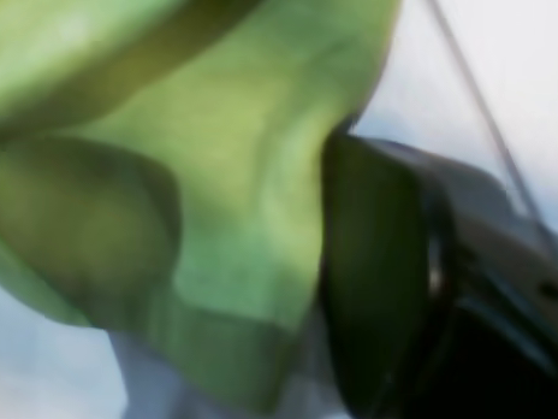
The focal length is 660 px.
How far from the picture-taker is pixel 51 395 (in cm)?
14.6

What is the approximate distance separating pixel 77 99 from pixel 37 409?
0.278 feet

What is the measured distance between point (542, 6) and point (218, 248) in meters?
0.052

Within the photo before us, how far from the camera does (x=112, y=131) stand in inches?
4.10

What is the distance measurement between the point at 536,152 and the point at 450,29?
0.066ft

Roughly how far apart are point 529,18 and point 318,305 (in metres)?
0.046

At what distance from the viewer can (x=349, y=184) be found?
9.2 cm

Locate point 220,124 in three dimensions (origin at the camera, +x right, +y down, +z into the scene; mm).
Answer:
(-9, -13, 99)

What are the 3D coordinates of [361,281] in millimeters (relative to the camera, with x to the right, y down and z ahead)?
(10, 9, 89)

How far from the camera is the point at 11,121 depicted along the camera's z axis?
0.103 metres

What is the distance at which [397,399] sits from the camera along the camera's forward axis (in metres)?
0.084

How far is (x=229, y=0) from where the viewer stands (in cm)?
9.7

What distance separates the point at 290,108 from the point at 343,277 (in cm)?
2.4

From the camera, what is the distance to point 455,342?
3.05 inches

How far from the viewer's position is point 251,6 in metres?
0.097

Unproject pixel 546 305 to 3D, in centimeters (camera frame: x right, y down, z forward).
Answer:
(2.5, 1.0, 7.2)

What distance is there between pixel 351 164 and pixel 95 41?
0.041 m

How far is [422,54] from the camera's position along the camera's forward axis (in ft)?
0.329
